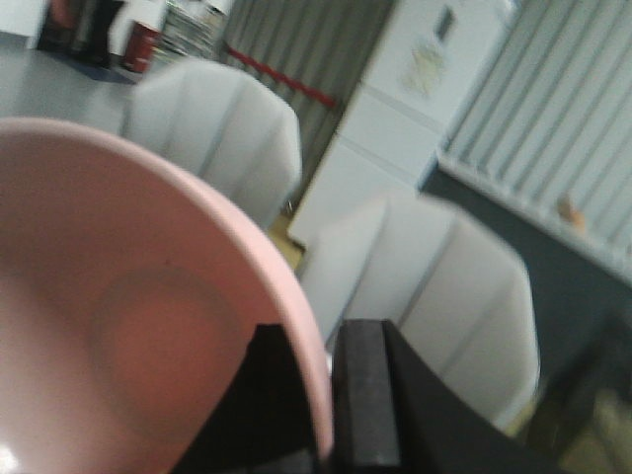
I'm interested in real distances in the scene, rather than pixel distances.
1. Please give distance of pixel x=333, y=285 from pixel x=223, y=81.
76.2 centimeters
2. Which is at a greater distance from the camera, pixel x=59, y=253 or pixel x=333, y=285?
pixel x=333, y=285
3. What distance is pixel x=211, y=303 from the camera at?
15.4 centimeters
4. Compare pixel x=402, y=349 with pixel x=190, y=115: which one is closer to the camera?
pixel x=402, y=349
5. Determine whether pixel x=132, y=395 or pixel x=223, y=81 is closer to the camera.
pixel x=132, y=395
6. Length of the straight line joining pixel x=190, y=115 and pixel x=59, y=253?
131.4 centimeters
